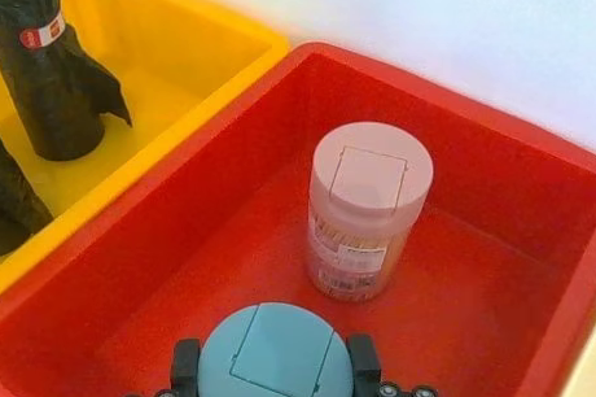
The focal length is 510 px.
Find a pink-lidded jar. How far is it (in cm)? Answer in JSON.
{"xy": [368, 210], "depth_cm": 19.9}
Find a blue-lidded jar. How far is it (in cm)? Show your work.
Location: (274, 367)
Edges: (197, 380), (351, 380)
Size in pixels = 351 − 197 = 154 px
True size ≈ 4.5 cm
Depth = focal length × true size ÷ size in pixels = 510 × 4.5 ÷ 154 = 14.9 cm
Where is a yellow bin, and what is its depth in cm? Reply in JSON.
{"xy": [175, 49], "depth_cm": 33.7}
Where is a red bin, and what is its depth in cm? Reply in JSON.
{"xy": [562, 192], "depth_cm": 23.7}
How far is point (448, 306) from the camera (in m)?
0.26
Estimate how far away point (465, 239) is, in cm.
28.1
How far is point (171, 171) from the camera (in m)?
0.23
